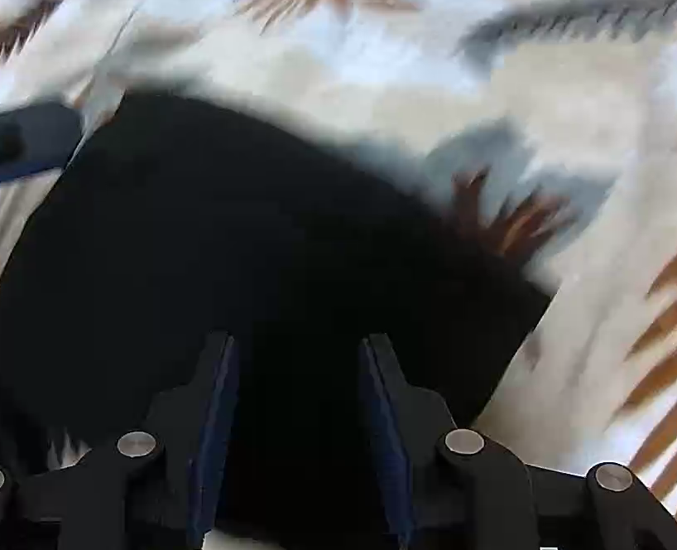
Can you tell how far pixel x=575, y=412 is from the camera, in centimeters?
The camera is 16.8cm from pixel x=575, y=412.
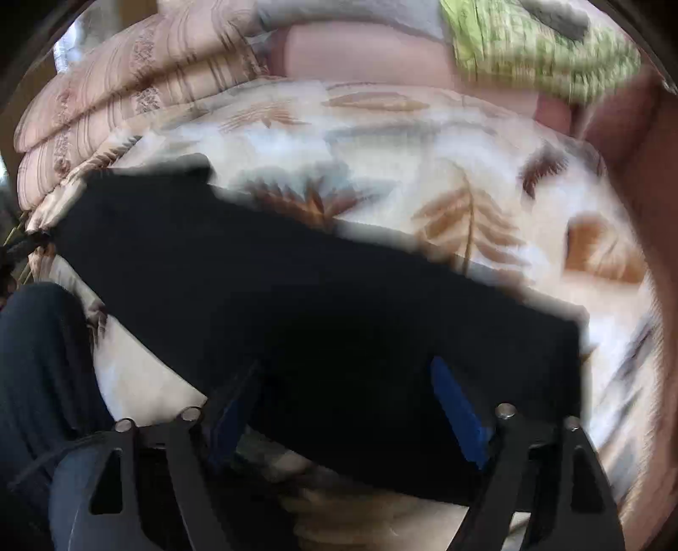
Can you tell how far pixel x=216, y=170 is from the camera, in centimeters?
The camera is 23.6cm from pixel x=216, y=170.
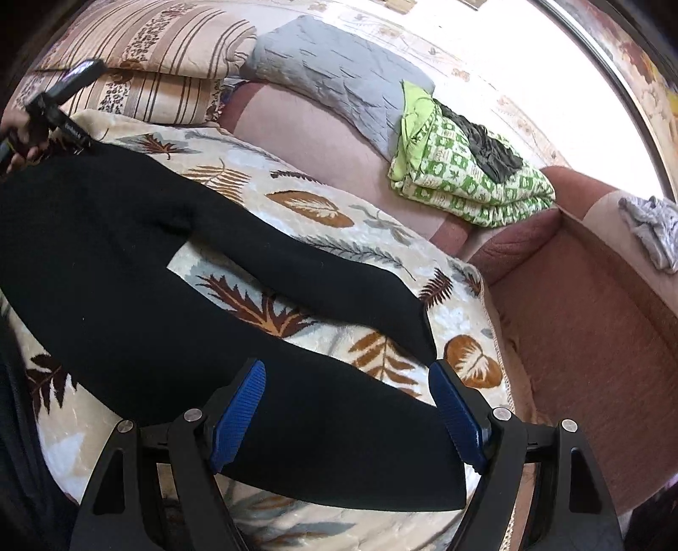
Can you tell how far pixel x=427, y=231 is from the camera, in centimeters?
The camera is 66.1cm from pixel x=427, y=231.
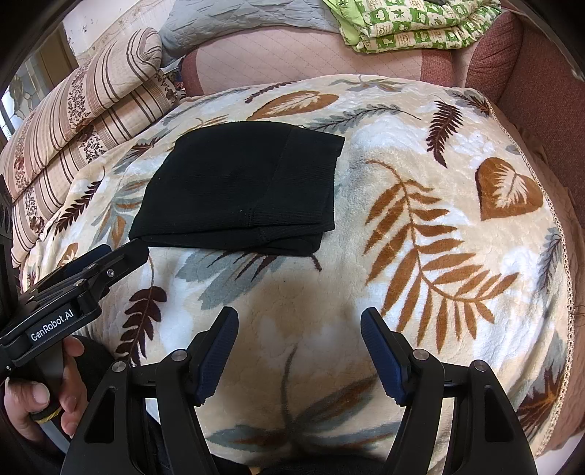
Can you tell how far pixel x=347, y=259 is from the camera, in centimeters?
The camera is 16.9cm from pixel x=347, y=259.
